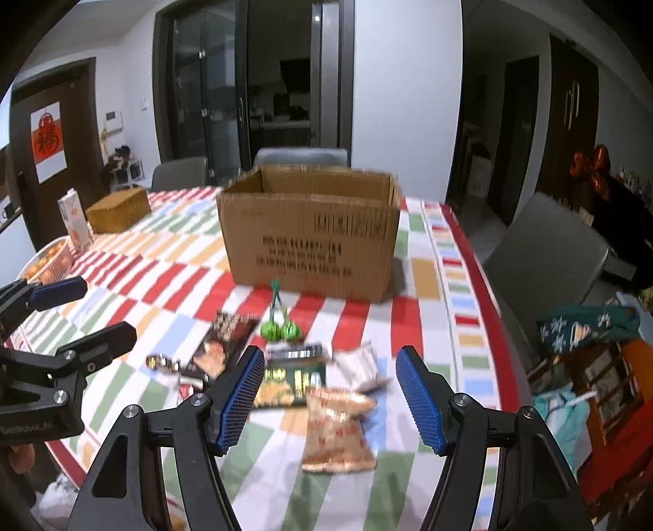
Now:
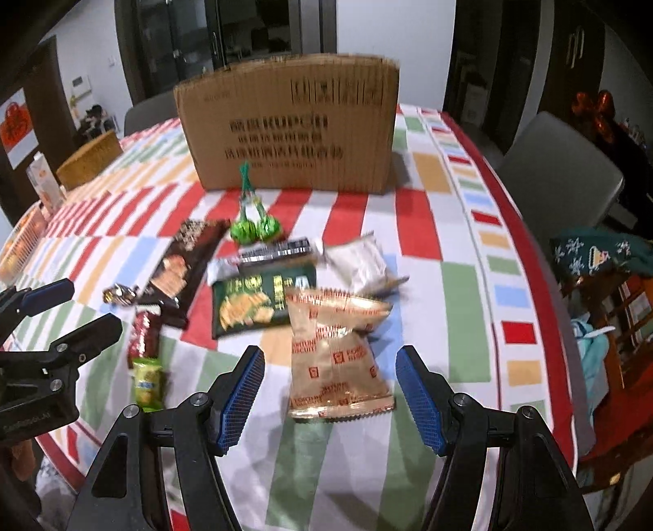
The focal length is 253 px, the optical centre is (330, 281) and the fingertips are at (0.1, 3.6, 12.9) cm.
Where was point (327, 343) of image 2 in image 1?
[332, 423]
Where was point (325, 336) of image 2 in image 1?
[331, 419]
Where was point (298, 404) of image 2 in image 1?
[308, 462]
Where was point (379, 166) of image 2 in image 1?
[380, 282]
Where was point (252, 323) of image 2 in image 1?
[277, 404]
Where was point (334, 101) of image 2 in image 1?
[348, 233]
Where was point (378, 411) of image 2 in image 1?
[364, 468]
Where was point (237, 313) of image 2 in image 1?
[266, 395]
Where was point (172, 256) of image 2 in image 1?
[211, 342]
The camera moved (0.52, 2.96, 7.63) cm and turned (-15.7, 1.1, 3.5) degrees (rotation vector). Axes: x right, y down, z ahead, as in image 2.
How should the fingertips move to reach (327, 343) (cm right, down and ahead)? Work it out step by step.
In image 1: (332, 423)
Lens distortion: too large to triangulate
Estimated depth ≈ 13.9 cm
Right of the camera = (x - centre x) · depth / focal length = (327 - 330) · 13.9 / 253 = -0.2 cm
Down from the camera = (y - centre y) · depth / focal length = (343 - 281) · 13.9 / 253 = 3.4 cm
From the fingertips = (right, down, depth) - fingertips = (-0.2, 3.4, 13.9) - (0.1, 3.6, 12.9) = (-0.3, -0.2, 1.0) cm
Between the fingers? maybe
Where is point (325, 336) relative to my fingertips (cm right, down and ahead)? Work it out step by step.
In image 1: (331, 419)
Lens distortion: too large to triangulate
Estimated depth ≈ 14.0 cm
Right of the camera = (x - centre x) · depth / focal length = (325 - 330) · 14.0 / 253 = -0.3 cm
Down from the camera = (y - centre y) · depth / focal length = (336 - 281) · 14.0 / 253 = 3.0 cm
From the fingertips = (right, down, depth) - fingertips = (-0.3, 3.0, 14.0) - (0.1, 3.6, 12.9) = (-0.4, -0.6, 1.1) cm
Between the fingers? maybe
